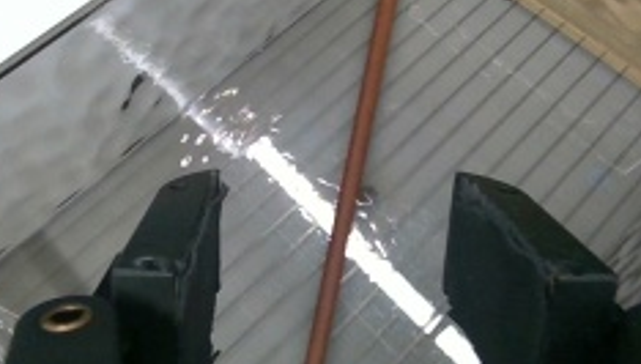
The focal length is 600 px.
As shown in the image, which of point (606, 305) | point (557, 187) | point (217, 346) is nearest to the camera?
point (606, 305)

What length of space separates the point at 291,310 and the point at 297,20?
119 mm

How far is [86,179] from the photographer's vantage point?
0.691 feet

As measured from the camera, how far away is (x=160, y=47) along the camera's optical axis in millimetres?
193

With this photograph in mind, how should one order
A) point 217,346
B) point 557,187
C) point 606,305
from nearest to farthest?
1. point 606,305
2. point 217,346
3. point 557,187

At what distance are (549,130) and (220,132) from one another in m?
0.125

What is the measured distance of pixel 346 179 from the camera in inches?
8.56

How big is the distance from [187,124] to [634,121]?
0.170 m

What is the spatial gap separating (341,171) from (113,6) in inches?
3.87

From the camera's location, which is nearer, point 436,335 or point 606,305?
point 606,305

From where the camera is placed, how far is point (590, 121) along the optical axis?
23.4 cm

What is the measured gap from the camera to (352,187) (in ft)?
0.709

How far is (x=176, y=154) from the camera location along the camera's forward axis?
0.221 metres

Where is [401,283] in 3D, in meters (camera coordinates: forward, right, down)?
(0.207, 0.027, 0.035)

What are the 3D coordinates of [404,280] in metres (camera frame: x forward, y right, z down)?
(0.207, 0.028, 0.034)

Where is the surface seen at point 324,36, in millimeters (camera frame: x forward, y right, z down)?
(244, 1, -59)

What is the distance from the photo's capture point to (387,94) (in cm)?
23.4

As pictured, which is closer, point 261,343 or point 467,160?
point 261,343

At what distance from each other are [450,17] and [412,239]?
9.8cm

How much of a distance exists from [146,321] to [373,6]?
206mm

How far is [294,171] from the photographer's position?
0.220 metres

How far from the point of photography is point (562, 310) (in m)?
0.072
